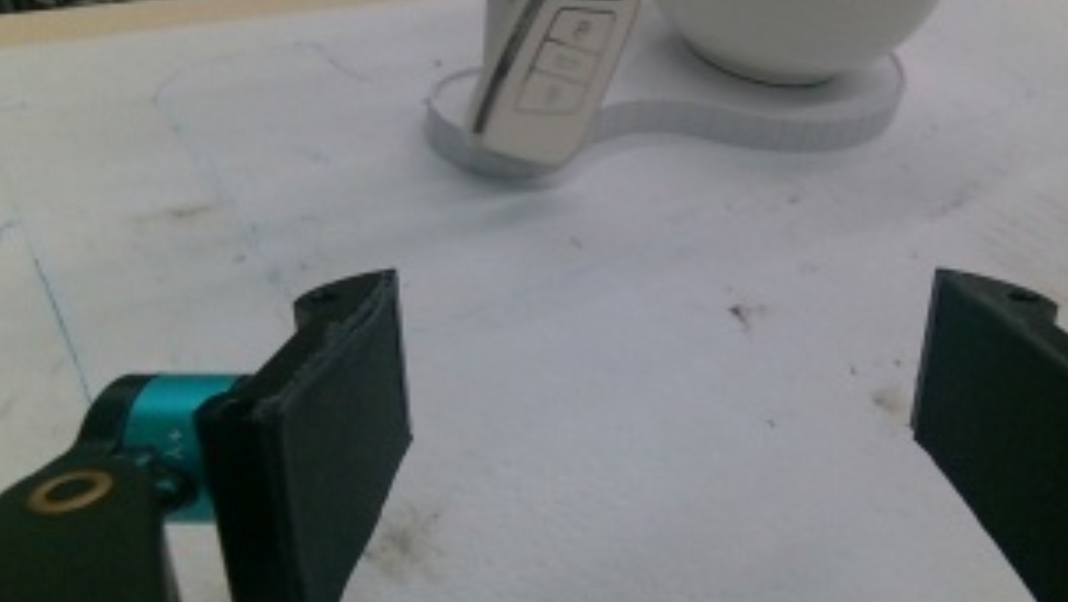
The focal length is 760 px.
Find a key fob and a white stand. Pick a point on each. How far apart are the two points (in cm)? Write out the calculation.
Key fob: at (548, 78), depth ≈ 25.2 cm
White stand: at (674, 96), depth ≈ 31.6 cm
Gap across the image ≈ 5.0 cm
Depth gap = 31.6 - 25.2 = 6.4 cm
Distance = sqrt(gap across the image^2 + depth gap^2) = sqrt(5.0^2 + 6.4^2) = 8.1 cm
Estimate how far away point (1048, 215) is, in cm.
32.0
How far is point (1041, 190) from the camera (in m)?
0.33
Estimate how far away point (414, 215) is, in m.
0.26
